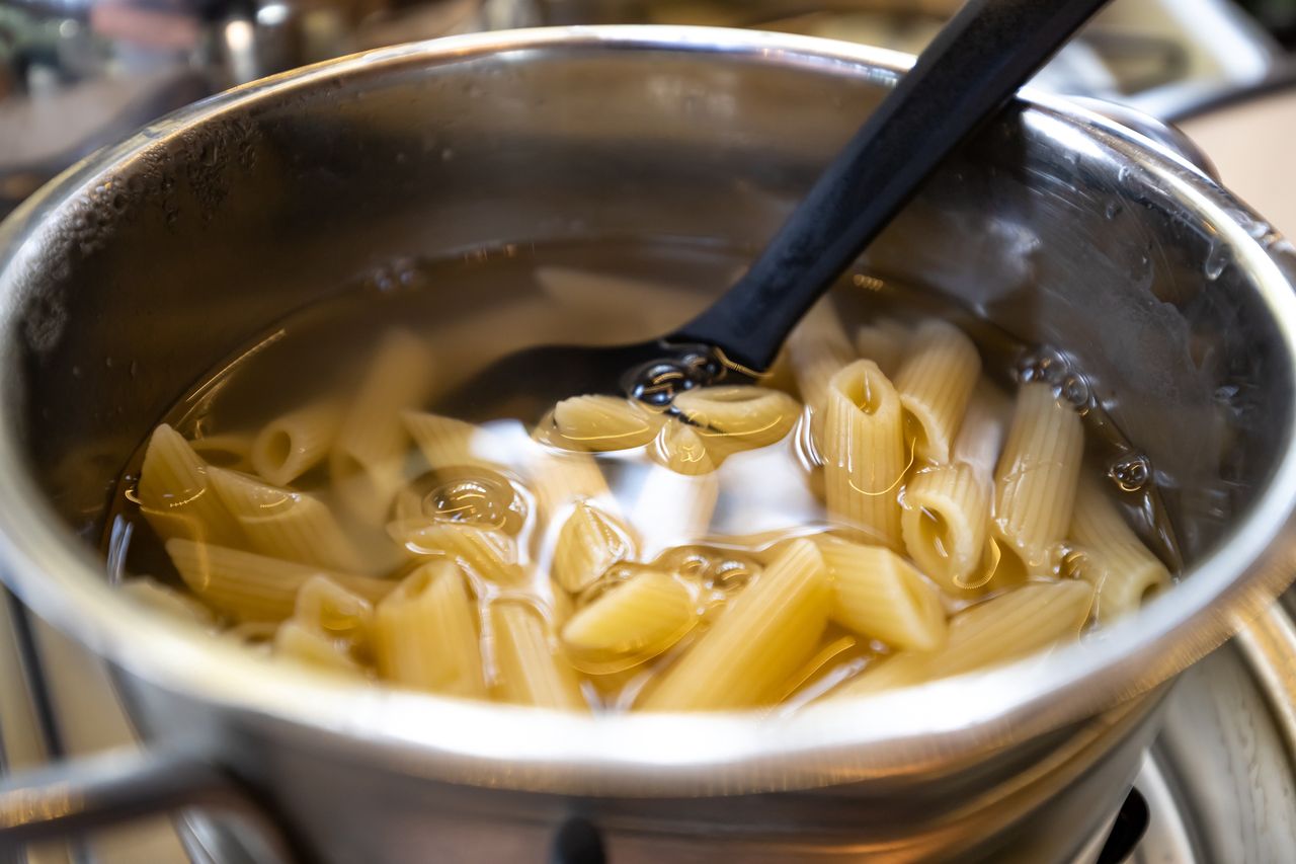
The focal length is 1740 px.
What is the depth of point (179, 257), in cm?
29.2
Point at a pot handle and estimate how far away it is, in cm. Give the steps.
Pixel: (1152, 131)
Opposite edges: (1072, 96), (1218, 171)
Size in pixels = √((1218 − 1072)² + (171 − 96)²) = 164 px
Physical size ≈ 2.7 cm
Distance from the camera = focal length × physical size / size in pixels = 1740 × 2.7 / 164 = 28.6 cm
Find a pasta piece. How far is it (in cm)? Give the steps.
Pixel: (989, 634)
Opposite edges: (833, 694), (1092, 593)
Size in pixels = √((1092 − 833)² + (694 − 593)²) = 278 px
Physical size ≈ 4.1 cm
Distance from the camera = focal length × physical size / size in pixels = 1740 × 4.1 / 278 = 25.7 cm
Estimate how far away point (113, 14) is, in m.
0.373
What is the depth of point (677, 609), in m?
0.262
